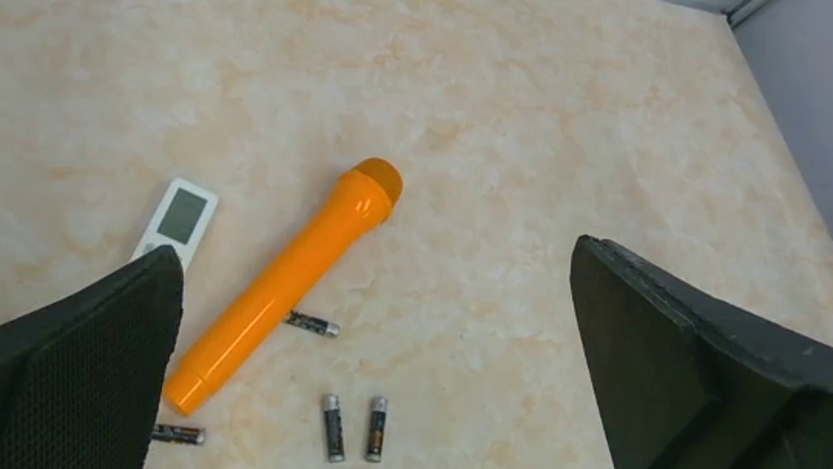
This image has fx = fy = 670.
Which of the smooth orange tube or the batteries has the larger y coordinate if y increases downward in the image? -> the batteries
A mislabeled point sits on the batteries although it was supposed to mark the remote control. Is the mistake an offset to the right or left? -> right
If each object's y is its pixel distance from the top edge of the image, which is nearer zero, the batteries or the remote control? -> the remote control
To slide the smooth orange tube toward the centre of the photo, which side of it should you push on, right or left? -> left
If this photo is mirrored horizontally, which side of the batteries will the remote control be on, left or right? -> right
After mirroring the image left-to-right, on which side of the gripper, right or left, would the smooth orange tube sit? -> right
